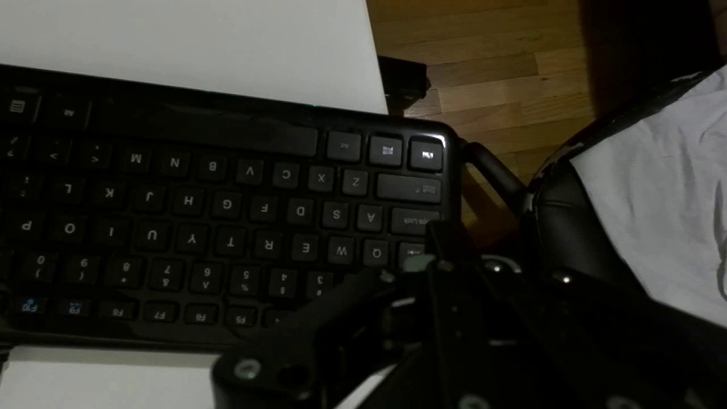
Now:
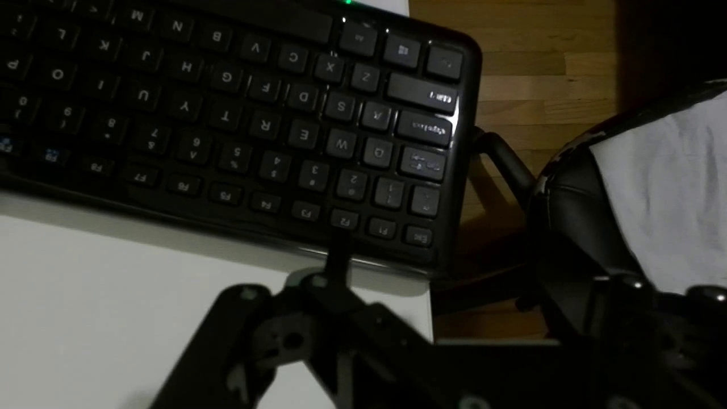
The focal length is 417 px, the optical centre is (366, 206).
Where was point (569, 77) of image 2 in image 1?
[542, 76]
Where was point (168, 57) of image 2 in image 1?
[171, 194]
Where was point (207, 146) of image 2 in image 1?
[217, 274]
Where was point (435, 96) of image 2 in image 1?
[421, 190]
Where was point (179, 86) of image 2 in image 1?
[184, 220]
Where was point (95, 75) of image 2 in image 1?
[105, 223]
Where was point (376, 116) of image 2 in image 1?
[369, 218]
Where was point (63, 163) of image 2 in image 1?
[86, 314]
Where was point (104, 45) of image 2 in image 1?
[109, 193]
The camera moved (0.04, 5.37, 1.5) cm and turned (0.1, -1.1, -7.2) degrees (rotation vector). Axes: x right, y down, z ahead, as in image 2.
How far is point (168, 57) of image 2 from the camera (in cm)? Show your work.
Same point in image 1: (171, 194)
Lens distortion: small
Without the rotation = (171, 194) rotated by (-0.1, 1.1, 7.2) degrees = (184, 171)
Disparity in y = 171 - 57 = 114 px
Pixels from centre = 171 - 206 = -35 px
Depth = (focal length · move down - pixels from centre · move ahead) / disparity = (417 · 5.37 - (-35) · 1.5) / 114 = (2239.29 - (-52.5)) / 114 = 2291.79 / 114 = 20.1 cm
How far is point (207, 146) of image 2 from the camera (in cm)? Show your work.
Same point in image 1: (217, 274)
Lens distortion: small
Without the rotation = (217, 274) rotated by (-0.1, 1.1, 7.2) degrees = (219, 256)
Disparity in y = 256 - 146 = 110 px
Pixels from centre = 256 - 206 = 50 px
Depth = (focal length · move down - pixels from centre · move ahead) / disparity = (417 · 5.37 - 50 · 1.5) / 110 = (2239.29 - 75) / 110 = 2164.29 / 110 = 19.7 cm
